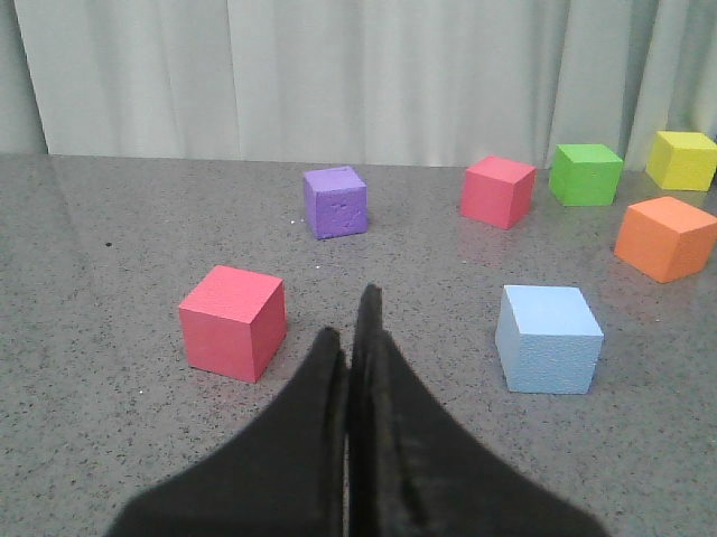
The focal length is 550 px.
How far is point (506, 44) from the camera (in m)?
0.709
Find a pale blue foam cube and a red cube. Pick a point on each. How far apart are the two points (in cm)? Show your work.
Pale blue foam cube: pixel (549, 335), depth ≈ 39.3 cm
Red cube: pixel (232, 316), depth ≈ 40.2 cm
Gap across the image ≈ 22.8 cm
Depth gap = 40.2 − 39.3 = 0.9 cm
Total distance = √(gap across the image² + depth gap²) = √(22.8² + 0.9²) = 22.8 cm
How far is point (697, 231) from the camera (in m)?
0.526
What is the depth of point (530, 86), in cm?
73.7
